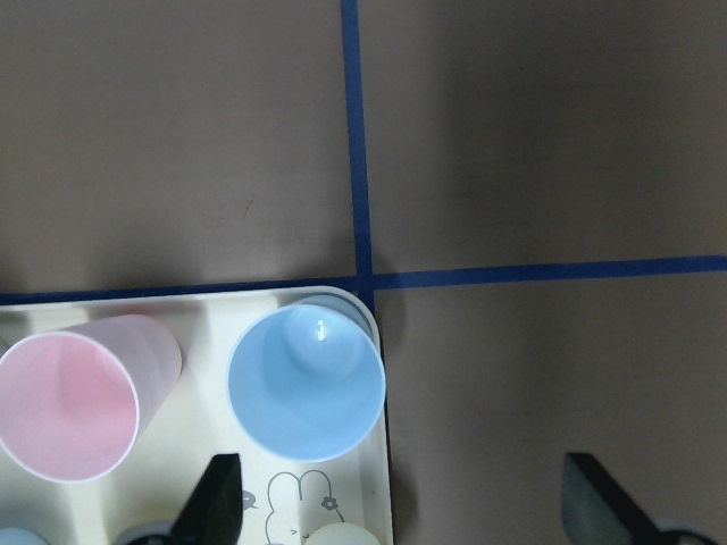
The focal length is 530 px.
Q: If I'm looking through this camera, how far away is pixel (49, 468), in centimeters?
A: 25.9 cm
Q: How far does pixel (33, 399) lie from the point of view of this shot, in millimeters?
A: 275 mm
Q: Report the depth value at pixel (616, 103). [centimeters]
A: 31.1 cm
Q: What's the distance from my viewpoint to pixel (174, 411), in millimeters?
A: 343 mm
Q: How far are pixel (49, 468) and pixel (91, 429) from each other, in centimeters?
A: 3.6 cm
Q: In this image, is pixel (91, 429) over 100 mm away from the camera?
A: Yep
